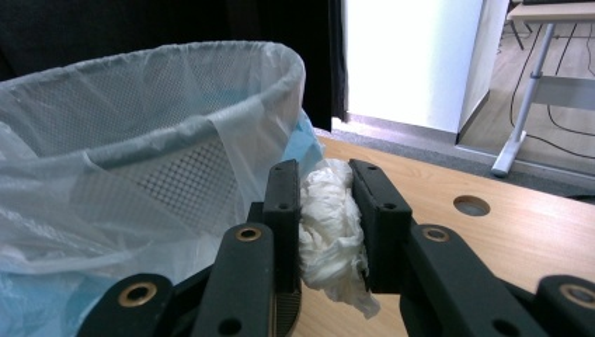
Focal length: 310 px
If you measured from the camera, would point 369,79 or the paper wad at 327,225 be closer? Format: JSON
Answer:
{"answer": "paper wad at 327,225"}
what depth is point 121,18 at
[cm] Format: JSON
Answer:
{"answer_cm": 111.8}
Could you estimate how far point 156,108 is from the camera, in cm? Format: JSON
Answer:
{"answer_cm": 33.0}
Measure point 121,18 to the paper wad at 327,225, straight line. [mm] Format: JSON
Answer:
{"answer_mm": 1350}
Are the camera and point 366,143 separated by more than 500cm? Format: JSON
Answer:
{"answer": false}
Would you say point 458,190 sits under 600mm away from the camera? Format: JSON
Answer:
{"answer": true}
